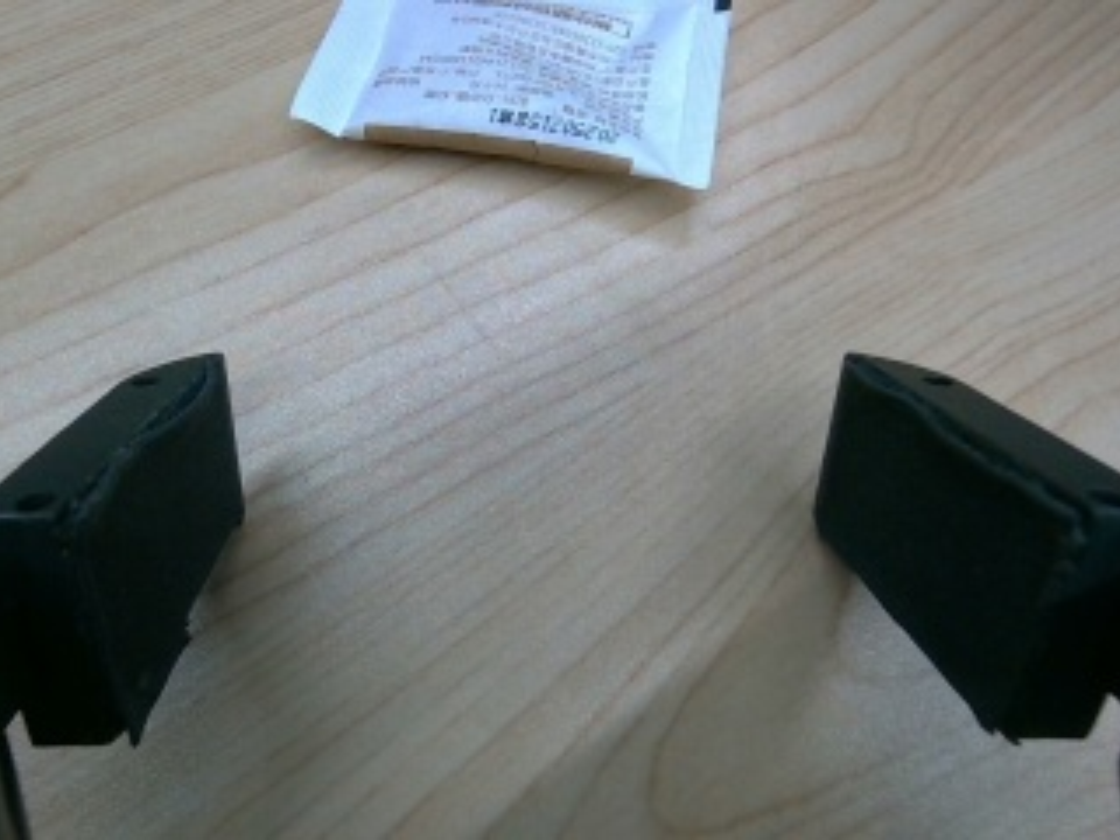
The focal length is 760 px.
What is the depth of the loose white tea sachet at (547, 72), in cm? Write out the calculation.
Actual span ≈ 6.9 cm
Opposite edges: (325, 43), (720, 96)
Span in pixels = sqrt((720 - 325)^2 + (96 - 43)^2) = 399 px
Distance = focal length * actual span / span in pixels = 760 * 6.9 / 399 = 13.1 cm
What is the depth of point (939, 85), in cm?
13.6
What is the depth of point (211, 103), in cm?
13.3
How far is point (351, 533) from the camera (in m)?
0.10
